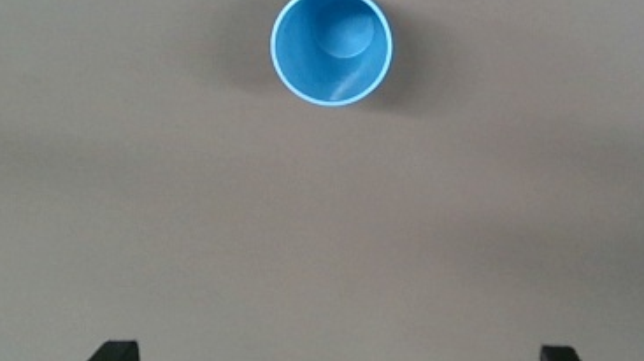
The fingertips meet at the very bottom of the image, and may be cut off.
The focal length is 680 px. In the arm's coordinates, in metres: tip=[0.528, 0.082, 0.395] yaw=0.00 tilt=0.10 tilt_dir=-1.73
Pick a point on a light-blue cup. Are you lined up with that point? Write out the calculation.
Light-blue cup: pixel (334, 41)
Spot straight below the gripper: (379, 82)
Error right in the image ≈ -0.035 m
Error up in the image ≈ 0.034 m
Image right, in the arm's axes = (cos(yaw), sin(yaw)) = (cos(0.00), sin(0.00)) = (1.000, 0.000)
Image up, in the arm's axes = (-sin(yaw), cos(yaw)) = (0.000, 1.000)
Move = error right * image right + error up * image up = -0.035 * (1.000, 0.000) + 0.034 * (0.000, 1.000) = (-0.035, 0.034) m
New position = tip + move = (0.528, 0.082) + (-0.035, 0.034) = (0.493, 0.116) m
Length of the move = sqrt((-0.035)^2 + 0.034^2) = 0.049 m
Lined up (within 0.02 m)? 0.049 >= 0.02, so no
